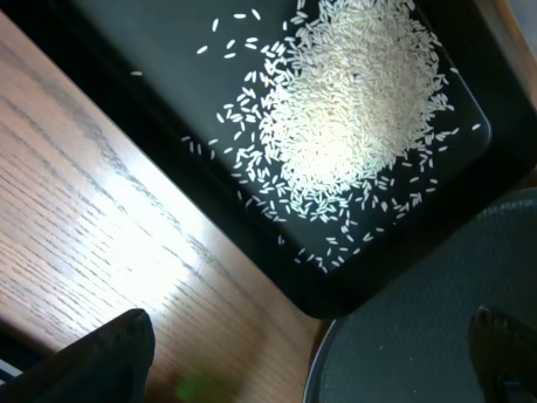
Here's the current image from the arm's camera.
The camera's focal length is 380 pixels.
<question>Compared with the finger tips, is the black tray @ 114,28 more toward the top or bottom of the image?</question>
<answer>top</answer>
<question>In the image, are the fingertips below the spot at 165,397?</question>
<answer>no</answer>
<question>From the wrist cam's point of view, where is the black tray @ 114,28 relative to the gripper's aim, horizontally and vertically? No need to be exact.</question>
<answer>left: 115 mm; up: 62 mm</answer>
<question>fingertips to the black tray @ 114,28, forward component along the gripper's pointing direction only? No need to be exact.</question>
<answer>roughly 164 mm</answer>
